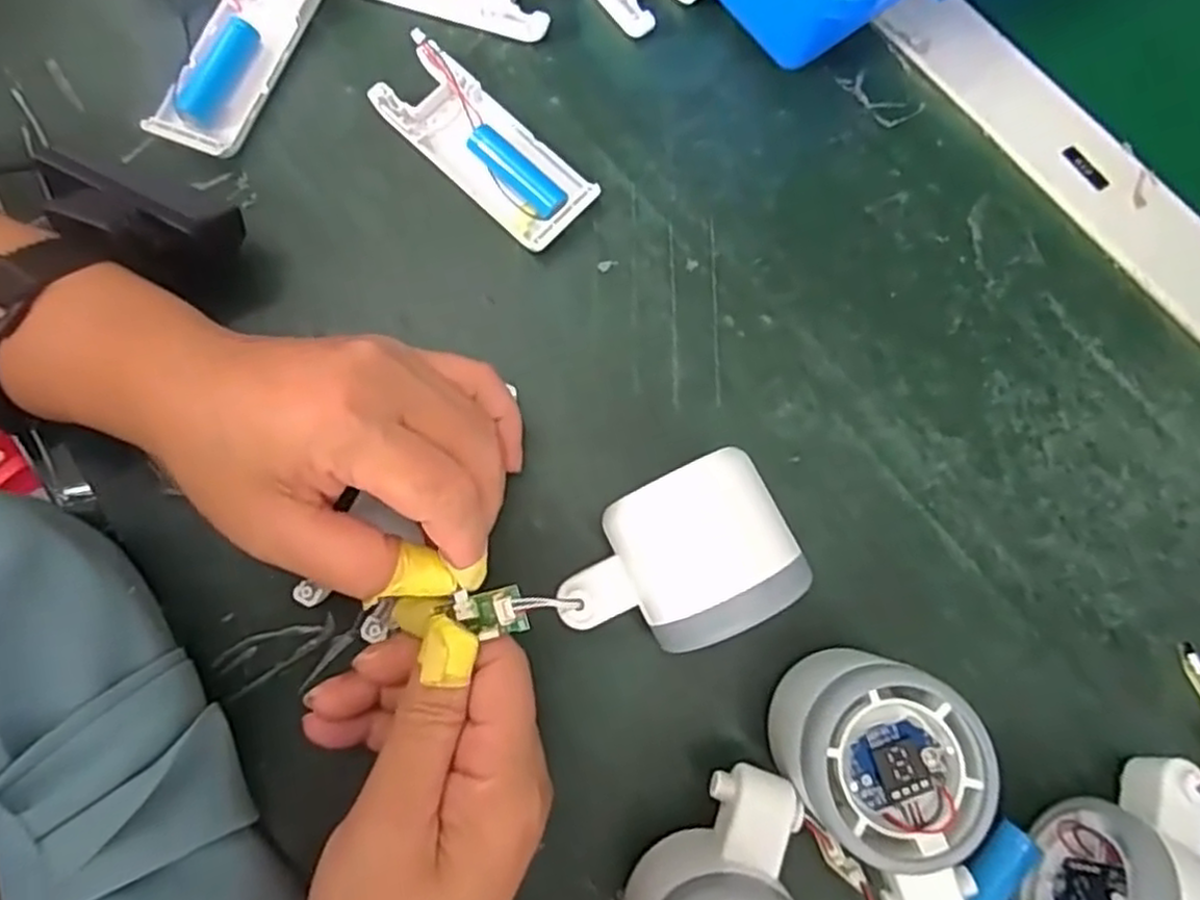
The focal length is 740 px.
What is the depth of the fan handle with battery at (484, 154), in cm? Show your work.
Opposite edges: (410, 33), (597, 198)
Actual size ≈ 10.9 cm
Size in pixels = √((597 − 410)² + (198 − 33)²) = 249 px
Distance from the camera = focal length × actual size ÷ size in pixels = 740 × 10.9 ÷ 249 = 32.4 cm
